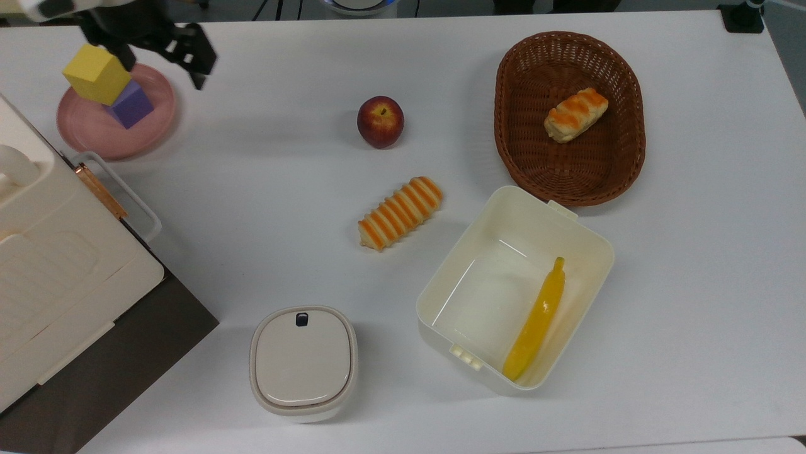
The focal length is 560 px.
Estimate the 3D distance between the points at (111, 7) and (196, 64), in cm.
11.1
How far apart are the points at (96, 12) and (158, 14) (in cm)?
5.8
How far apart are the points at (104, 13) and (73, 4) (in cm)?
3.6
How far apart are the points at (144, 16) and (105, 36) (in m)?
0.127
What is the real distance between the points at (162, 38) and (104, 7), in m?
0.074
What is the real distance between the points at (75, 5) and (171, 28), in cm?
10.8
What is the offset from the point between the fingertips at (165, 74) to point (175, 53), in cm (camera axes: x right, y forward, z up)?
3.7, -6.2, 0.7
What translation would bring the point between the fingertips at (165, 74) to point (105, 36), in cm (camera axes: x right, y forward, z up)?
-5.1, -4.8, 3.1
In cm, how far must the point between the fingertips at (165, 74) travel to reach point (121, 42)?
7.9
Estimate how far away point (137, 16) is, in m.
0.564
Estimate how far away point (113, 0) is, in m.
0.528
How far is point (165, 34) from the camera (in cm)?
61.0
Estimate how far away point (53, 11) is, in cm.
51.5
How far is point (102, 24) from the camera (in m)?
0.574
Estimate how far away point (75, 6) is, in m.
0.522
